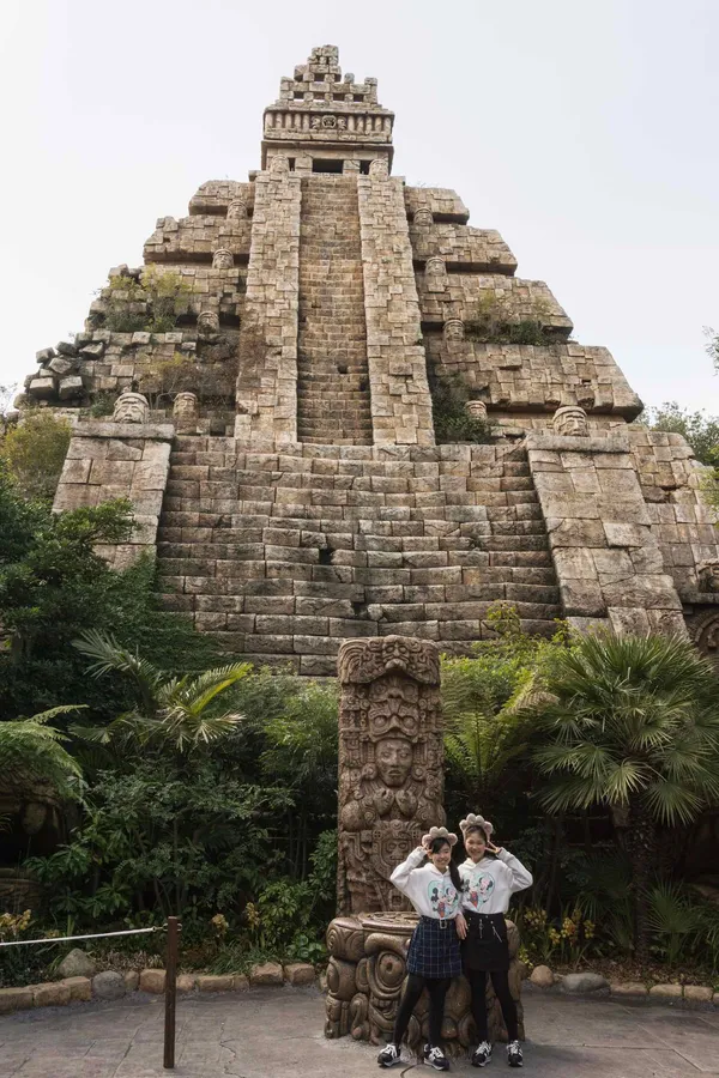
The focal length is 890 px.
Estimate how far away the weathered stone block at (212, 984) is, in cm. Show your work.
Endpoints: (196, 983), (233, 983)
True span ≈ 24.5 cm
Apparent span = 233 - 196 = 37 px
Depth = focal length * true span / apparent span = 890 * 24.5 / 37 = 589.3 cm
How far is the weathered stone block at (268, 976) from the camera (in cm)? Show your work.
Endpoints: (248, 975), (284, 975)
True span ≈ 23.9 cm
Apparent span = 284 - 248 = 36 px
Depth = focal length * true span / apparent span = 890 * 23.9 / 36 = 590.9 cm
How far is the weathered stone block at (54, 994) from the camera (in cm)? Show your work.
Endpoints: (33, 994), (70, 994)
True span ≈ 23.2 cm
Apparent span = 70 - 33 = 37 px
Depth = focal length * true span / apparent span = 890 * 23.2 / 37 = 558.1 cm
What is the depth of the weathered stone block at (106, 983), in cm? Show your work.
Endpoints: (92, 985), (125, 985)
True span ≈ 21.5 cm
Apparent span = 125 - 92 = 33 px
Depth = focal length * true span / apparent span = 890 * 21.5 / 33 = 579.8 cm
